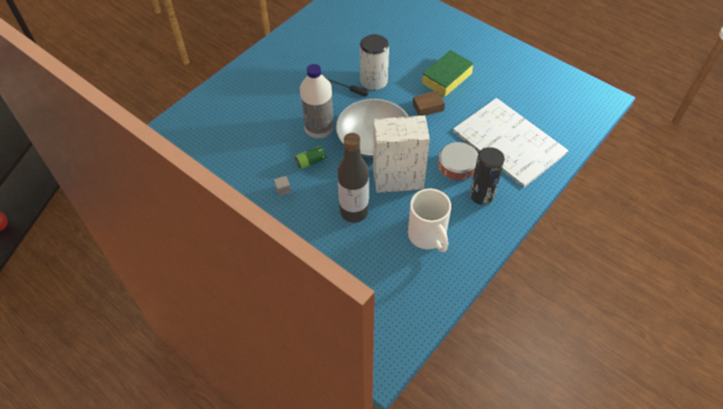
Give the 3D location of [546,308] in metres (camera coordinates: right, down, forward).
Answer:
(0.604, 0.337, 2.124)

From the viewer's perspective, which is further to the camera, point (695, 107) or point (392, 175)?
point (695, 107)

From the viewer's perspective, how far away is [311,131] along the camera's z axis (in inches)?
57.75

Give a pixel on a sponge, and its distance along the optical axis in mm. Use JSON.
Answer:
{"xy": [447, 72], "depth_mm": 1547}

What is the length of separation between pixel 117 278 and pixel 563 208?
1578 mm

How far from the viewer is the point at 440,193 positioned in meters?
1.270

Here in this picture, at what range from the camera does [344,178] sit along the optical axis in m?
1.234

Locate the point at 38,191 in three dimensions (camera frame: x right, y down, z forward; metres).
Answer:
(-1.182, -0.048, 2.388)

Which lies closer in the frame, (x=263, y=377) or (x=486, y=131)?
(x=263, y=377)

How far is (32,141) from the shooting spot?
1.282m

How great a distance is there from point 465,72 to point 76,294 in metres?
1.475

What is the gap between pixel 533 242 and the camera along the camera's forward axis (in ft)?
7.437

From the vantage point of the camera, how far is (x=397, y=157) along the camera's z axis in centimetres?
129.8

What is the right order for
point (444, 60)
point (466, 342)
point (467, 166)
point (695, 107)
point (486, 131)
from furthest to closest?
point (695, 107), point (466, 342), point (444, 60), point (486, 131), point (467, 166)

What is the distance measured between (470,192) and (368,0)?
0.685m

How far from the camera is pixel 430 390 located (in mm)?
1970

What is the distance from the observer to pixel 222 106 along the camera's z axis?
1.538 meters

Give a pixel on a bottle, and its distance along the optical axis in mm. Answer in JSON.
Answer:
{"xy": [316, 103], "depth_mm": 1388}

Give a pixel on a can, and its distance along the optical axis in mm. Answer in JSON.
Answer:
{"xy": [457, 161], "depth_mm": 1394}

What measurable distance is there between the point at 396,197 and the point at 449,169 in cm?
12.7
